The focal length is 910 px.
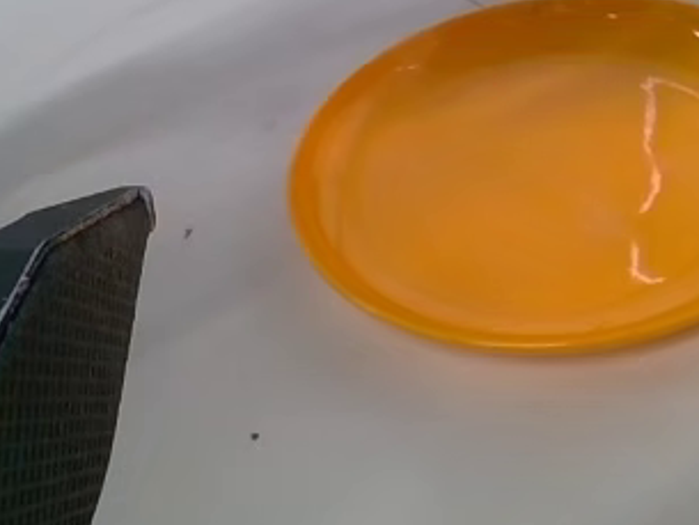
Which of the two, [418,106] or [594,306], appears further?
[418,106]

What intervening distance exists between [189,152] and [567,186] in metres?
0.173

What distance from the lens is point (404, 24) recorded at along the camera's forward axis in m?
0.445

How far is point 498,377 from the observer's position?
0.276 meters

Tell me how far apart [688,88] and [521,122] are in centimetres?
6.4

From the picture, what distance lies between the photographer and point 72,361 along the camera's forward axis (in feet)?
0.253

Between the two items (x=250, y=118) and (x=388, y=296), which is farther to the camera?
(x=250, y=118)

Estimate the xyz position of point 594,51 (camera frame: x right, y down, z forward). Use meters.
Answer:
(0.102, -0.088, 0.372)

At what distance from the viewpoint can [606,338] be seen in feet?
0.862

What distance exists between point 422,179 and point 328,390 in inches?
3.86

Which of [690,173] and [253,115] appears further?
[253,115]

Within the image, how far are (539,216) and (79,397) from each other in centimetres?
25.7

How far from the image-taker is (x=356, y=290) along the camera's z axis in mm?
300

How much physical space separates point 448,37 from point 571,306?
153mm

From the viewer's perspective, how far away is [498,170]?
34.1 cm

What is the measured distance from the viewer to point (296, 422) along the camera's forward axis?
0.285 metres

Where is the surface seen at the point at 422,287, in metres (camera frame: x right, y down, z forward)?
(0.024, 0.008, 0.305)

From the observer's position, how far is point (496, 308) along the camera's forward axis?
291mm

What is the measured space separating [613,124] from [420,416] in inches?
5.61

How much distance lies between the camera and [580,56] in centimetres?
37.4

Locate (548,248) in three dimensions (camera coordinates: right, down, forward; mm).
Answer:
(67, -5, 305)
